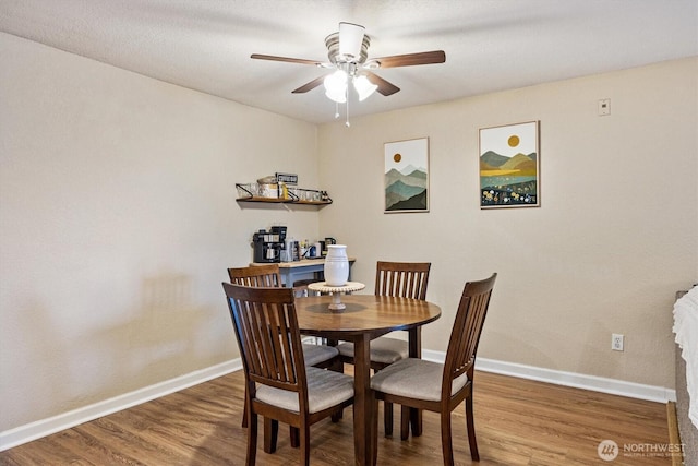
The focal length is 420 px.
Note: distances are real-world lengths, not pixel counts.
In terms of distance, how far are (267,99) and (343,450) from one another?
279cm

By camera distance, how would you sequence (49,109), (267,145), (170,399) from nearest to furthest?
(49,109)
(170,399)
(267,145)

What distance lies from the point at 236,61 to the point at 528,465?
2.92 m

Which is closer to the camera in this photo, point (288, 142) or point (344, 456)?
point (344, 456)

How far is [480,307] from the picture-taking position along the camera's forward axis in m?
2.07

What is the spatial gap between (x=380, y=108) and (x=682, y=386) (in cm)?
304

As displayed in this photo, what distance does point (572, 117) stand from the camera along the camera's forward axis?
3.20 meters

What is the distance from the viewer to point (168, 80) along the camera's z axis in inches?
124

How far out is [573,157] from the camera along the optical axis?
10.5ft

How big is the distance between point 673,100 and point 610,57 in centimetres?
55

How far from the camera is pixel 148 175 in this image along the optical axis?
3094 millimetres

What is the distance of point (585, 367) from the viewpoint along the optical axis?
3.19 meters

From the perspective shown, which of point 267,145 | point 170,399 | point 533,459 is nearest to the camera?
point 533,459

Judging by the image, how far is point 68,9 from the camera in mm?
2137

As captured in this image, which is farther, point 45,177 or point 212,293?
point 212,293

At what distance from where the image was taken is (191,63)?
2852 millimetres

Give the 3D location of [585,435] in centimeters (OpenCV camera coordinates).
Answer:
(136, 117, 244)

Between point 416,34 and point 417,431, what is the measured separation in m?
2.29

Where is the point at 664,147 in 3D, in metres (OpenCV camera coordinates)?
(2.15, -0.58, 2.89)

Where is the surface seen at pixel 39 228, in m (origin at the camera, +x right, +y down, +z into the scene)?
(-1.85, -0.03, 2.53)

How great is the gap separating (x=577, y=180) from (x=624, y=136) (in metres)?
0.41

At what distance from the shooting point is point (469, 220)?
145 inches

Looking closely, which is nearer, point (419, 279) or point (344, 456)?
point (344, 456)
